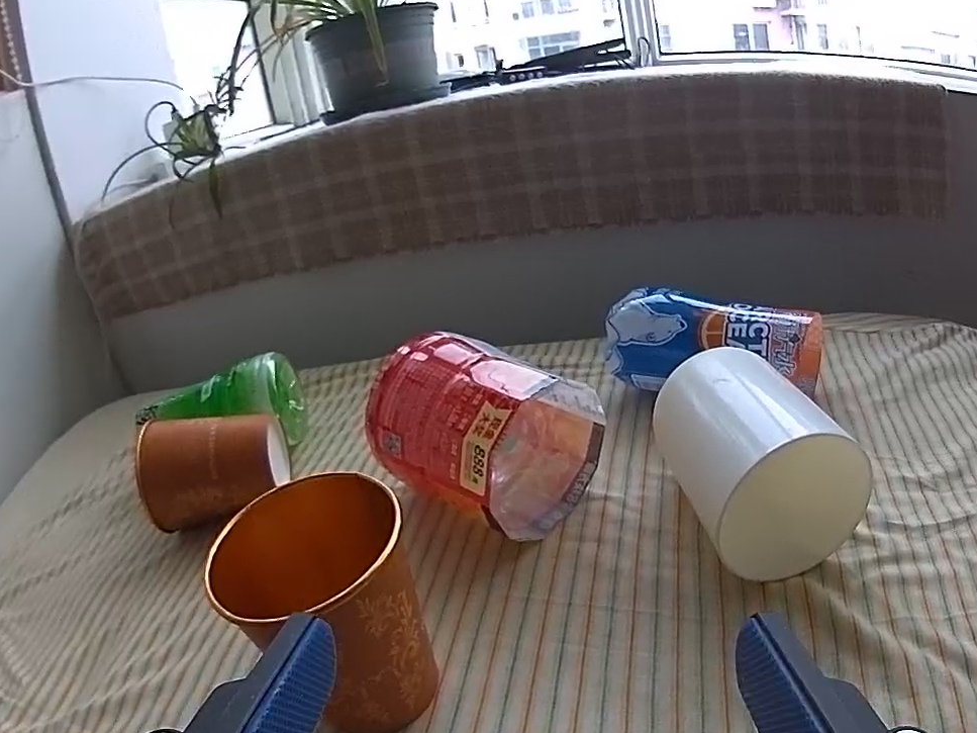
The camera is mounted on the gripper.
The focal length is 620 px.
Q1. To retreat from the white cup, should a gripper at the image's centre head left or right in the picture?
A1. left

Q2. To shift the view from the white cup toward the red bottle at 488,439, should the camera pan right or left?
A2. left

